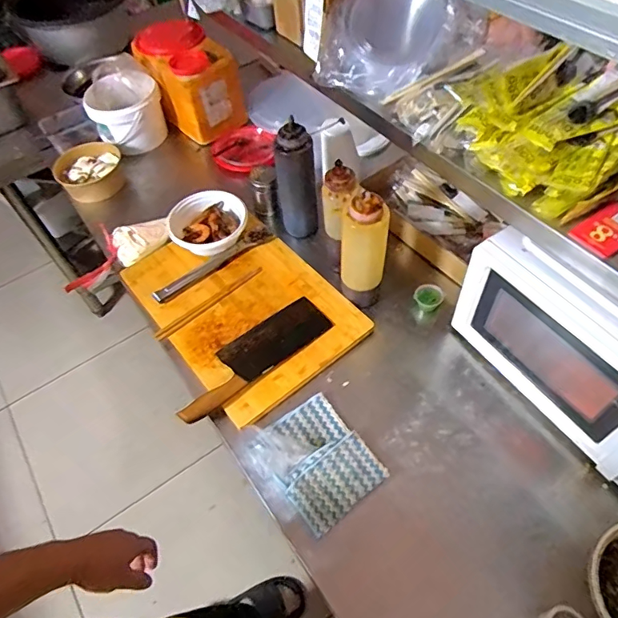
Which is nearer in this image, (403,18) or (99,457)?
(403,18)

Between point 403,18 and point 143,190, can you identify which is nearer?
point 403,18

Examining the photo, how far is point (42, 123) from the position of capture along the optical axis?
1.21 m

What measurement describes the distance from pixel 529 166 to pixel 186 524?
4.602 feet

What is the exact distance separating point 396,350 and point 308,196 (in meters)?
0.37

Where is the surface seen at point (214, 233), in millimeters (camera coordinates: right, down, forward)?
(-205, -165, 1059)

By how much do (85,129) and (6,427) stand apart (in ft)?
3.59

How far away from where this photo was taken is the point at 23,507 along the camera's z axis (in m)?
1.55

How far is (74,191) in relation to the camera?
115.4 cm

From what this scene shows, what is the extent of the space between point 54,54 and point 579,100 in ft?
4.74

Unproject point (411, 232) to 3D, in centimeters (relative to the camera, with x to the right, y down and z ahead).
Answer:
(21.8, -16.2, 102.9)

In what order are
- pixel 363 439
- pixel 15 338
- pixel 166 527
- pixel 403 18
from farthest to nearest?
pixel 15 338, pixel 166 527, pixel 403 18, pixel 363 439

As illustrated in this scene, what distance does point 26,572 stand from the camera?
1.746 ft

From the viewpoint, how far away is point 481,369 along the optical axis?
906 mm

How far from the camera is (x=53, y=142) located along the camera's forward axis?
124.5cm

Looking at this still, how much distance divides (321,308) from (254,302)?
5.31 inches

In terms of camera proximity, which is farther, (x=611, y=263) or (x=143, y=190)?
(x=143, y=190)

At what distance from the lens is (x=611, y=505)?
764 mm

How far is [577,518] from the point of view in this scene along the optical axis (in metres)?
0.75

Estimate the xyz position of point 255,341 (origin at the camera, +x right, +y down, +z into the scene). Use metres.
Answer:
(-0.102, 0.062, 0.927)

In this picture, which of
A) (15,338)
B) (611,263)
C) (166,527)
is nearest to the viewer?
(611,263)

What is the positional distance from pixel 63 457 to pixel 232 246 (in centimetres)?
111.5

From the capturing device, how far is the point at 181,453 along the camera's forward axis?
5.339ft
